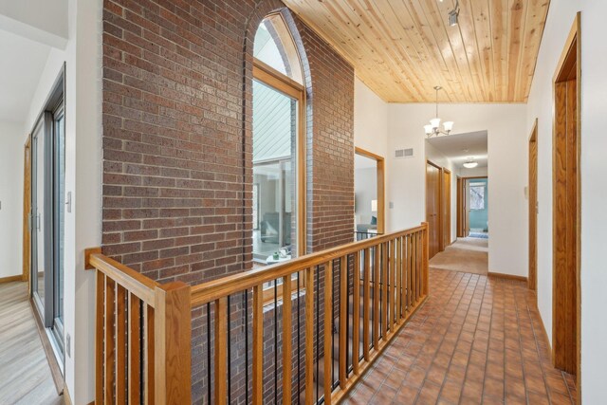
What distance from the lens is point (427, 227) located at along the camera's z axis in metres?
3.47

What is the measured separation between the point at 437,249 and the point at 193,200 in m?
5.97

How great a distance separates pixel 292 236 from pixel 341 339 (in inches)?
57.9

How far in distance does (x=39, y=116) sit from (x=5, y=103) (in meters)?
1.34

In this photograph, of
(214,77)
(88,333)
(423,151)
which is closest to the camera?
(88,333)

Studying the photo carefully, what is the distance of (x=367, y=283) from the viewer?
2094 millimetres

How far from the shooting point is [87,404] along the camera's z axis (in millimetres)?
1501

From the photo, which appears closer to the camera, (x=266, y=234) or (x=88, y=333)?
(x=88, y=333)

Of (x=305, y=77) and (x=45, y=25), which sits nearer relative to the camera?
(x=45, y=25)

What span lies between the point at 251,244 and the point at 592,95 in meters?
2.23

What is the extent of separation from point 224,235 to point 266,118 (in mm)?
1336

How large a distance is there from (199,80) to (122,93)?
54 cm

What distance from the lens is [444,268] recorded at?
16.5 feet

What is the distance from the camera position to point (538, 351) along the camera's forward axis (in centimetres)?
230

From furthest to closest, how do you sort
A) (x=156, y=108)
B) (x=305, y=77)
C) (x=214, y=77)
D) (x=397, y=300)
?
(x=305, y=77) > (x=397, y=300) > (x=214, y=77) > (x=156, y=108)

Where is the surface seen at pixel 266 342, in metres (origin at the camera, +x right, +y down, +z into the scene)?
(-0.33, 1.26, 2.57)

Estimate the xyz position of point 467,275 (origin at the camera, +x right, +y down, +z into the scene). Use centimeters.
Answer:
(264, 118, 461)

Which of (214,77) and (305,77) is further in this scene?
(305,77)

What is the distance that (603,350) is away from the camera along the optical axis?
3.67 ft

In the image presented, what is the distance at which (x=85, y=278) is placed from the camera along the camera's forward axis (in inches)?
59.5

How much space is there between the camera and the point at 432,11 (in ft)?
8.36

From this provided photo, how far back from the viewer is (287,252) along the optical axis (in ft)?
10.4

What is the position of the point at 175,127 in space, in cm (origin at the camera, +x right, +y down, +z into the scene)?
(-84, -49, 189)
